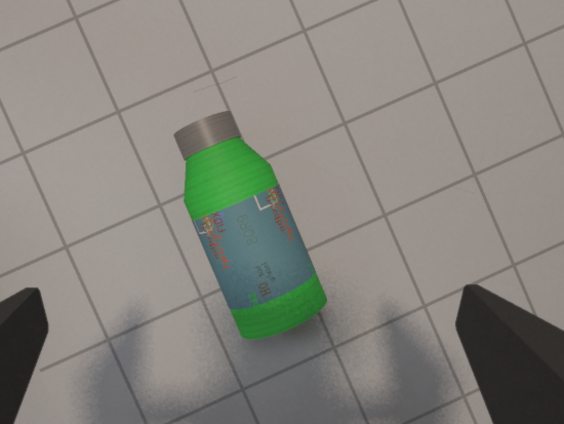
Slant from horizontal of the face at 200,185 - 41°
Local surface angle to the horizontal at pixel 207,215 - 37°
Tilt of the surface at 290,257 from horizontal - 36°
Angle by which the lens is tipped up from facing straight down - 7°
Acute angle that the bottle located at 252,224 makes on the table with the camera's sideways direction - 67°
